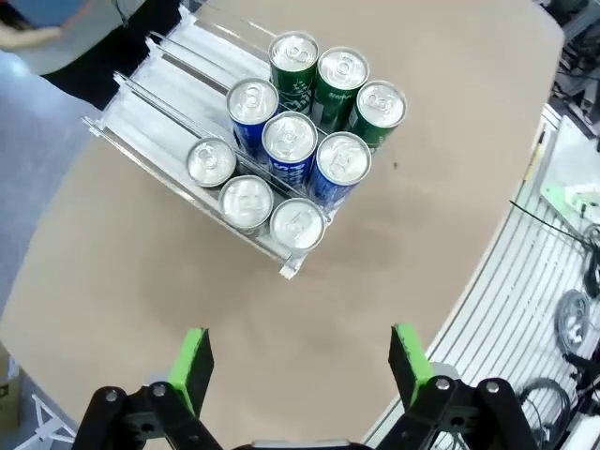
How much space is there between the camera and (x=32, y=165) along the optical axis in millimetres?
1305

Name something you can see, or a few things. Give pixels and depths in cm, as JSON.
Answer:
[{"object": "dispenser", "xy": [163, 102], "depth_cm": 44.3}, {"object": "cans", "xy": [292, 141], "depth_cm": 30.6}, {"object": "table", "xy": [141, 281], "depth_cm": 43.0}]

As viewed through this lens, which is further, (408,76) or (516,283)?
(516,283)

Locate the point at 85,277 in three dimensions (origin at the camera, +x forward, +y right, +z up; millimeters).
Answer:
(426, -320, -75)

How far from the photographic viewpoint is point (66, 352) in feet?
1.356

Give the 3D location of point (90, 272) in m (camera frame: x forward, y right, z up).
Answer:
(0.427, -0.311, -0.066)

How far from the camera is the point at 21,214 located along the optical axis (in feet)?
4.197

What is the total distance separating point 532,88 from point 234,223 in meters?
0.576

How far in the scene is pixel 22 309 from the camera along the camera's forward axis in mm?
414

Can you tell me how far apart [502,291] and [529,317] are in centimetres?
10.1

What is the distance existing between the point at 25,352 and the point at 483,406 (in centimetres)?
63.9

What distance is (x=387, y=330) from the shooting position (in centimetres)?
44.0

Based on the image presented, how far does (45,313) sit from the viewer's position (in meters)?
0.417

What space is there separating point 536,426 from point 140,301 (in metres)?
0.875

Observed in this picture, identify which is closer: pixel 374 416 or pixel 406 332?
pixel 406 332

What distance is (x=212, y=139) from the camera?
1.057ft

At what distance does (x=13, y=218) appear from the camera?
1.273 meters

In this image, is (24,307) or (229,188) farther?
(24,307)
